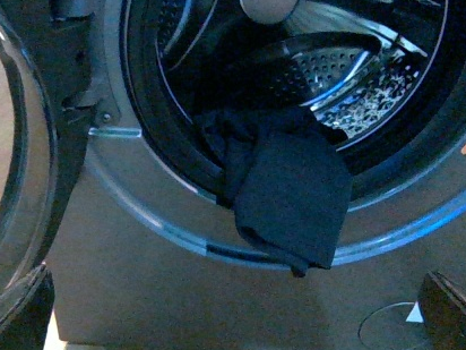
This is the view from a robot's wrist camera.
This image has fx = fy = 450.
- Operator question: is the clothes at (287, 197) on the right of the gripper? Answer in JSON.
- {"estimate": true}
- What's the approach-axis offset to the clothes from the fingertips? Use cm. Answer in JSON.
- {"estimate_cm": 36.7}
